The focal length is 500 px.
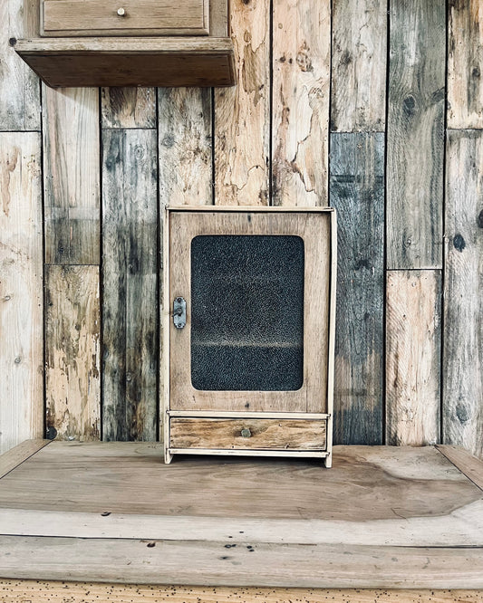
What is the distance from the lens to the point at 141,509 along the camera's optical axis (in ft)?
2.77

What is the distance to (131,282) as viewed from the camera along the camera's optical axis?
1229 mm

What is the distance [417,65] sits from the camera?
120cm

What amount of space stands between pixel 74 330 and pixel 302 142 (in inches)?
28.6

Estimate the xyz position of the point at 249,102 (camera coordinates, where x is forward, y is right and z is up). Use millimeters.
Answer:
(1206, 20, 483)

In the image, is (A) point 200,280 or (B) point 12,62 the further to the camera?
(B) point 12,62

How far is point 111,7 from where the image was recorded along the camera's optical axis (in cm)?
96

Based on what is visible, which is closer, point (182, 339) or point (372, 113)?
point (182, 339)

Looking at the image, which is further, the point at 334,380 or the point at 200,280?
the point at 334,380

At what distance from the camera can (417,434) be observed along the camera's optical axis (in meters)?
1.23

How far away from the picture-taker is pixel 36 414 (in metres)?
1.25

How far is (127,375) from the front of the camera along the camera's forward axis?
1237 mm

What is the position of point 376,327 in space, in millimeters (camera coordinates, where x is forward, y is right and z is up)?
(1218, 331, -63)

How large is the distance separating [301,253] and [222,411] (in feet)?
1.19

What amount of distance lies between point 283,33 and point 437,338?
2.71 feet

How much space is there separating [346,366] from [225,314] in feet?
1.24

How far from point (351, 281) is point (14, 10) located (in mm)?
1059

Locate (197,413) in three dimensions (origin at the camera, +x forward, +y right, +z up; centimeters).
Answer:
(102, -9, -23)

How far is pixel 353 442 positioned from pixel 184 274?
60cm

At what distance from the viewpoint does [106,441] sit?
1.24 meters

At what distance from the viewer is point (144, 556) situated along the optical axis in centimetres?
70
